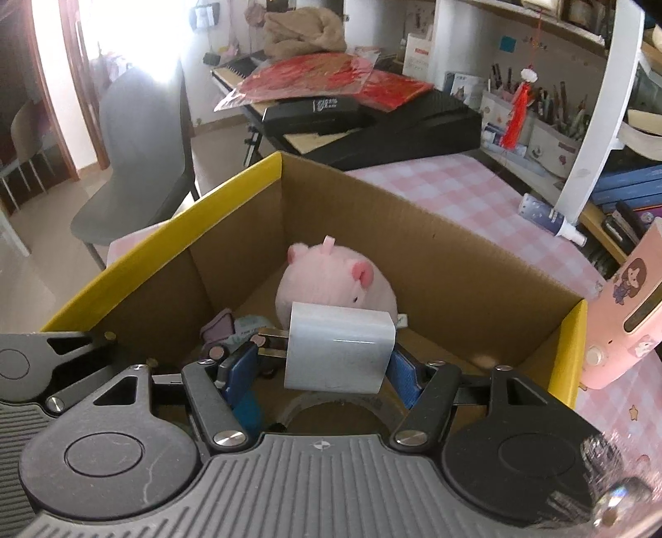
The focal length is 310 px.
farther object (the pig | the pink checked tablecloth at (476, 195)): The pink checked tablecloth
the white charger width estimate: 4 cm
the box vs the white charger closest: The white charger
